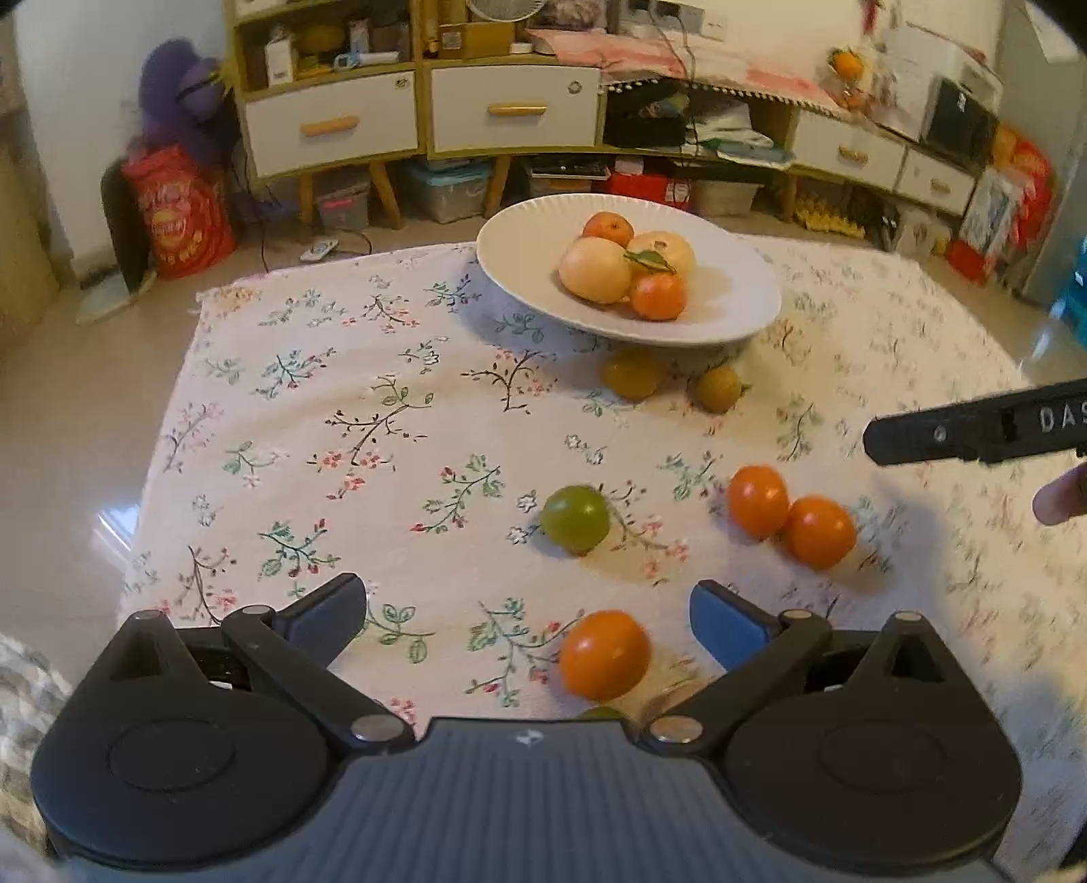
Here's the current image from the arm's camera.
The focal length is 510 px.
I want to know how far the green fruit is from the camera.
Along the camera's viewing axis, the green fruit is 21 cm out.

What's the grasp width for the green fruit?
The real width of the green fruit is roughly 3 cm.

How far apart, point to point, are the red bag seen at x=179, y=218 and the floral cloth seen at x=380, y=422?
Between the red bag and the floral cloth, the distance is 111 cm.

Between the floral cloth and the drawer cabinet, which is further from where the shot was taken?
From the camera's viewpoint, the farther of the drawer cabinet and the floral cloth is the drawer cabinet.

Need depth of the red bag from the camera.
The range from the camera to the red bag is 88 cm.

